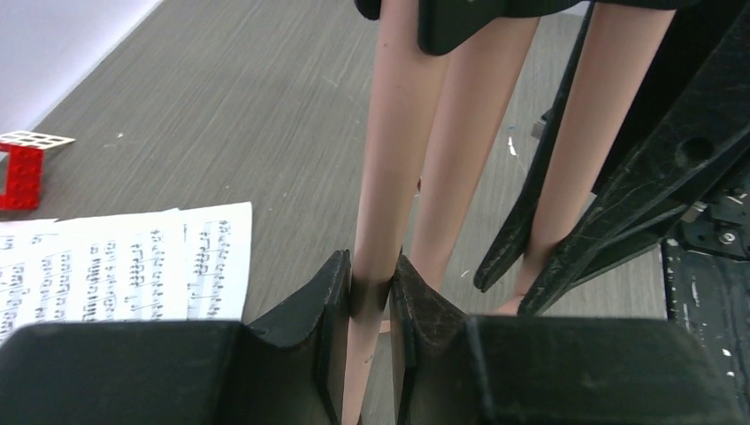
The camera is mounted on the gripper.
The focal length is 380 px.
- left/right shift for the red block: 14 inches left
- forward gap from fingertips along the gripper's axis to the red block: 7 inches
